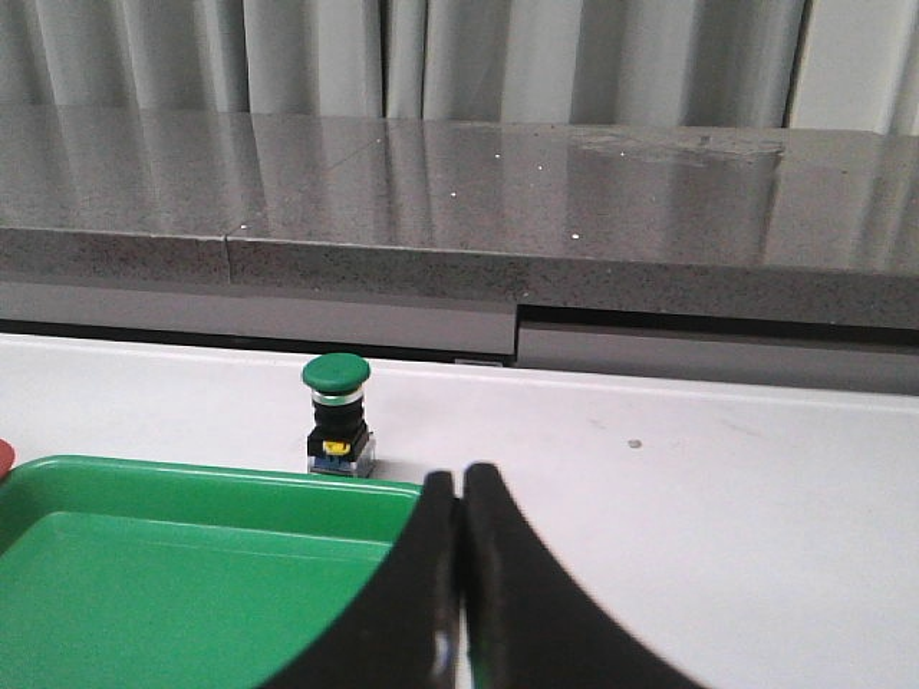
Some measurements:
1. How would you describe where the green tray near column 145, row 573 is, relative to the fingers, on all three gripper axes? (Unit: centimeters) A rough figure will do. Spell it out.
sixteen centimetres left / seventeen centimetres down / nineteen centimetres forward
